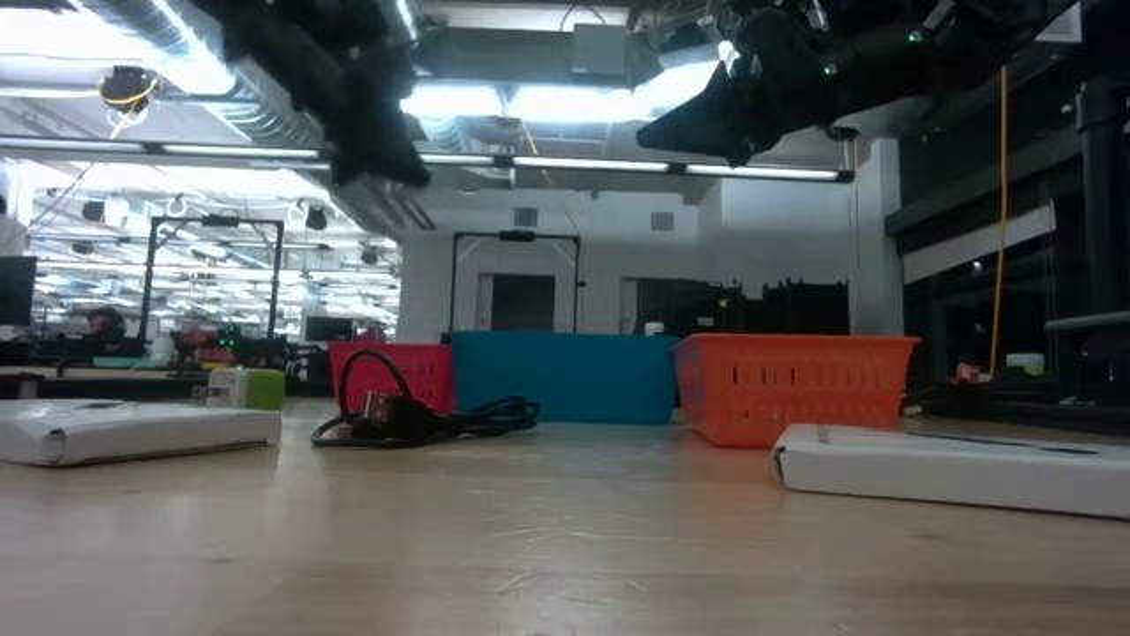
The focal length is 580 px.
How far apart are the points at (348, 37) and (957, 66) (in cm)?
53.3
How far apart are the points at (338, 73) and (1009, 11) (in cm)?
48.2
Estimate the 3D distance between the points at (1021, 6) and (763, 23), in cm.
17.9
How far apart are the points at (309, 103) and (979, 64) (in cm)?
54.4
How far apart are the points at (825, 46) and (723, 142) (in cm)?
9.3
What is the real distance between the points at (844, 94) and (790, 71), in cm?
8.7
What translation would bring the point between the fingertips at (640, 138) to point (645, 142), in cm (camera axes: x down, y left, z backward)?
0.4, -0.3, 0.5
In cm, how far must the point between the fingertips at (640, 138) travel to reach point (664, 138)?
2.1
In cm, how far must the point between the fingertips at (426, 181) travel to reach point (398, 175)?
2.8
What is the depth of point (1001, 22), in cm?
37.5
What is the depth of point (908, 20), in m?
0.395
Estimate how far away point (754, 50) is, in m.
0.344
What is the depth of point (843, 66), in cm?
39.7
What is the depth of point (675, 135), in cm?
43.2
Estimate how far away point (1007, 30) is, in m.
0.381
